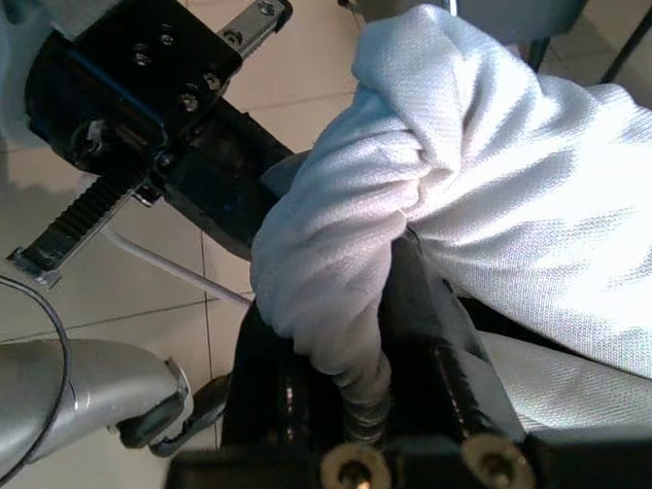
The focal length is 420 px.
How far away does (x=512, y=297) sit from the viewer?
90 mm

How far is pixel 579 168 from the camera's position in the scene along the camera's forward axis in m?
0.08

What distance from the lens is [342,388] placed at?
6.2cm

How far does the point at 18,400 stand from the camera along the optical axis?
309mm

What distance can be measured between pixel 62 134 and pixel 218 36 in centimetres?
5.7

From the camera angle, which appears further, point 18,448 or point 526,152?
point 18,448

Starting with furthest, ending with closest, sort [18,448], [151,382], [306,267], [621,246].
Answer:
[151,382]
[18,448]
[621,246]
[306,267]

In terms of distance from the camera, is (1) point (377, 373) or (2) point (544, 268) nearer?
(1) point (377, 373)

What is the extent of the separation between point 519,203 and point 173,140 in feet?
0.30

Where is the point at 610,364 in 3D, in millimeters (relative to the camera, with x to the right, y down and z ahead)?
(65, 27, 94)

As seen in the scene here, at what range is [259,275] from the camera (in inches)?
2.55

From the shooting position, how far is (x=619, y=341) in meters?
0.09

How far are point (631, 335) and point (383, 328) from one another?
0.06 metres

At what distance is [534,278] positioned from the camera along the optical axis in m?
0.09

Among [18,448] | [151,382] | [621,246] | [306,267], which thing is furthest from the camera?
[151,382]

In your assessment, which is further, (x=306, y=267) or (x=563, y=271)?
(x=563, y=271)

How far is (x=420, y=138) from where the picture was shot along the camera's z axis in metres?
0.07

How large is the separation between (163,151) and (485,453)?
4.33 inches

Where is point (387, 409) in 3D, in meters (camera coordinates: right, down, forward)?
(0.009, 0.025, 0.063)

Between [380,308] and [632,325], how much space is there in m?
0.06

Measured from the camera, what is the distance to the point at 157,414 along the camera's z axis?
1.632 ft

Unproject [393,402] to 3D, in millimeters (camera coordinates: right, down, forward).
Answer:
(10, 24, 62)

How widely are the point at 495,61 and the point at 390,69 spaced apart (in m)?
0.02
